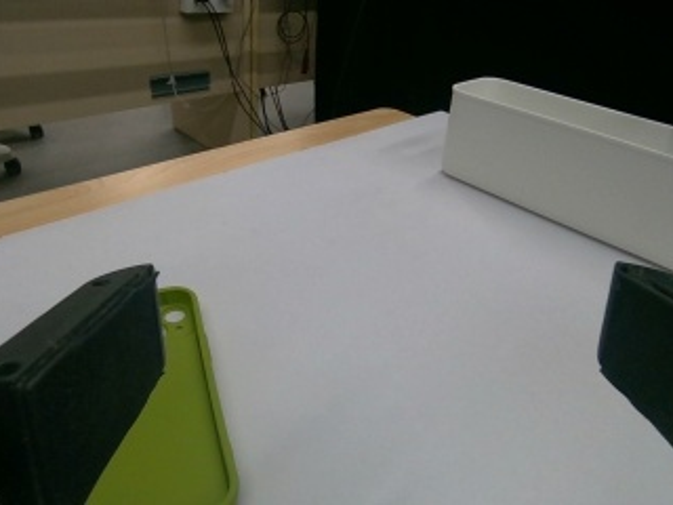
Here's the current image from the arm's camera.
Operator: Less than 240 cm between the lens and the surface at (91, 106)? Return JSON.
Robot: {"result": true}
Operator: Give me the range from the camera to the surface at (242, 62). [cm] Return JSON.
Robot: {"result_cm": 155.1}
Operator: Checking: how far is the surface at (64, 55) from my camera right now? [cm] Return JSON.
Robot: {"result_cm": 119.4}
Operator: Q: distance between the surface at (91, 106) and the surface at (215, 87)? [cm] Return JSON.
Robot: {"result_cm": 40.3}
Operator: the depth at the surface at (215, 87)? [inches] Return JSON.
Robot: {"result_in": 60.4}
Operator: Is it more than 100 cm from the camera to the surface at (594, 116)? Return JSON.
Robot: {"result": false}
